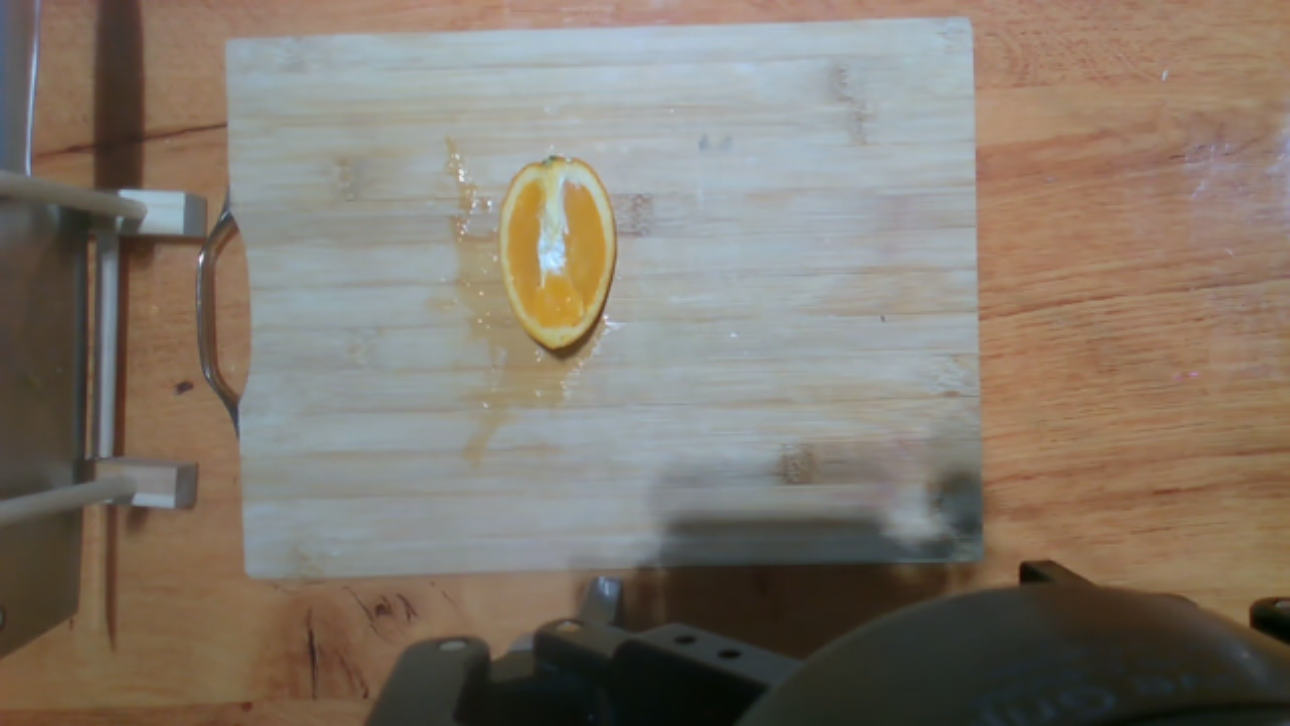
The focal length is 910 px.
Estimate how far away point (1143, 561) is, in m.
0.423
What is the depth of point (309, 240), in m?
0.409
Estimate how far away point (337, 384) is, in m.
0.410
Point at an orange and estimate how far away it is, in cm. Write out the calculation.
Pixel: (557, 234)
Endpoints: (558, 156), (558, 349)
Apparent span = 349 - 156 = 193 px
Physical span ≈ 7.9 cm
Depth = focal length × physical span / apparent span = 910 × 7.9 / 193 = 37.2 cm
